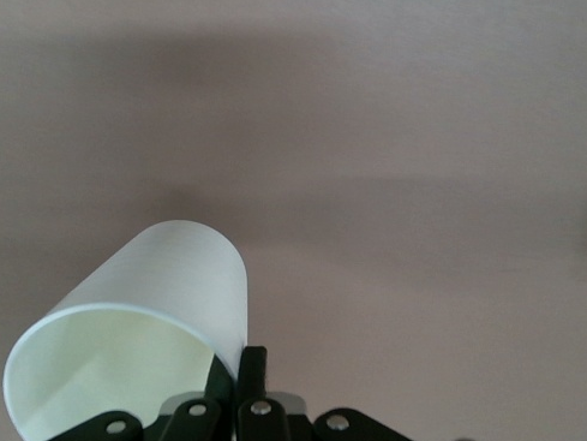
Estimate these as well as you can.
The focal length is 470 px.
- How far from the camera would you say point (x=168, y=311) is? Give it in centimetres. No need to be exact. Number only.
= 13
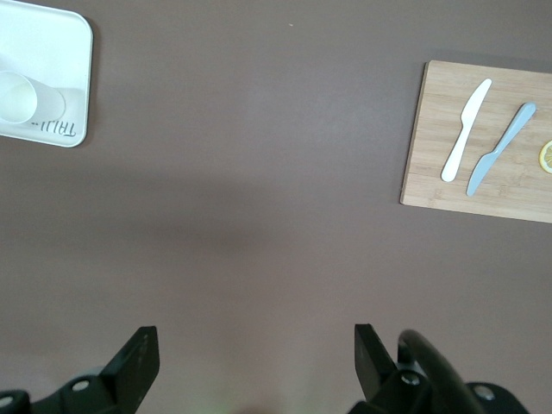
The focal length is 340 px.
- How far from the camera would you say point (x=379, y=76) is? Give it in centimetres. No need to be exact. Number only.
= 56
